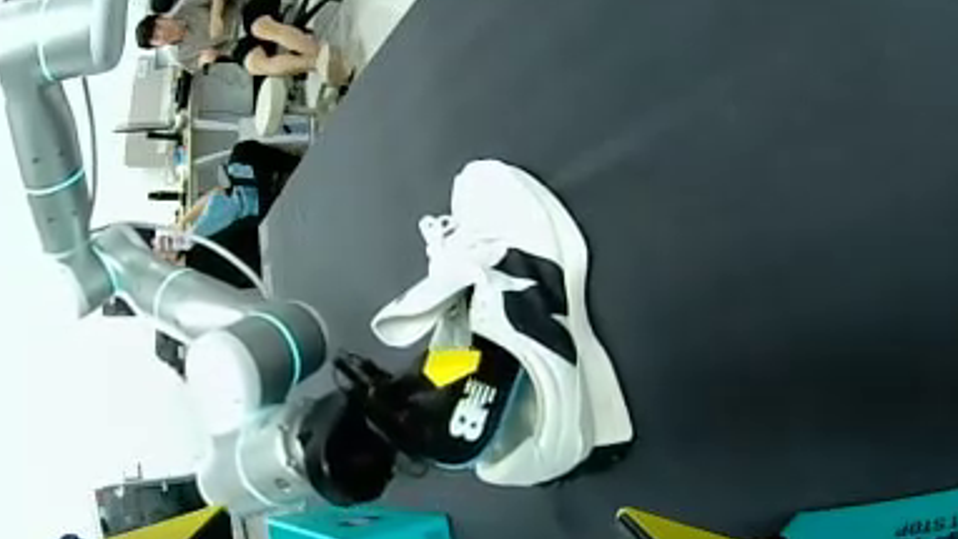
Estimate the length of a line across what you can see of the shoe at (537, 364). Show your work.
True size ≈ 23.6 cm
Edge pixels: (432, 218), (596, 446)
Apparent size = √((596 - 432)² + (446 - 218)²) = 281 px
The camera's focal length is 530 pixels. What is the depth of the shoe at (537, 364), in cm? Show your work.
Depth = focal length × true size / apparent size = 530 × 23.6 / 281 = 44.5 cm
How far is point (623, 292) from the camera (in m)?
0.40
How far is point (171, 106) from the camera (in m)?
3.25
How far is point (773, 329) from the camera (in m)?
0.29
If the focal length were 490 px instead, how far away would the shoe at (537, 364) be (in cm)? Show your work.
Depth = focal length × true size / apparent size = 490 × 23.6 / 281 = 41.2 cm
